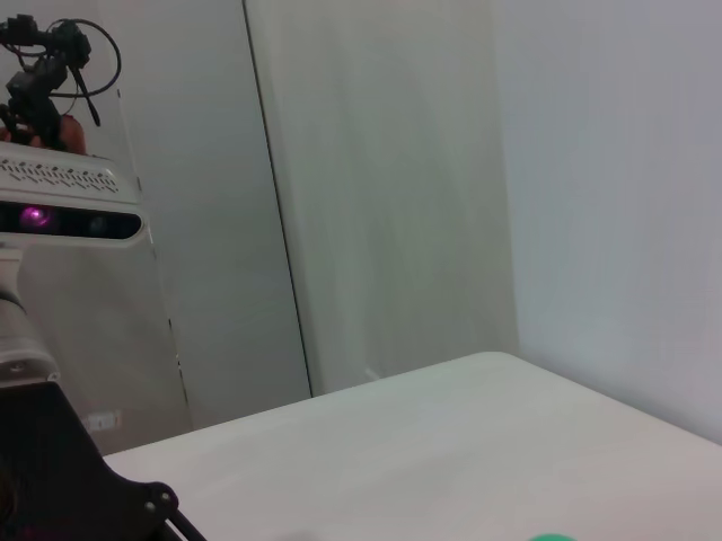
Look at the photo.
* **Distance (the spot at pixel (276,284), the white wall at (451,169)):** 4 ft
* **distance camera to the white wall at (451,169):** 3 ft
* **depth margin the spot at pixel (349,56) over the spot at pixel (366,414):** 2 ft
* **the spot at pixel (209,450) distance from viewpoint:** 2 ft
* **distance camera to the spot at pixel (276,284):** 7 ft
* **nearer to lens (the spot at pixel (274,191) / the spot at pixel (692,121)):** The spot at pixel (692,121)
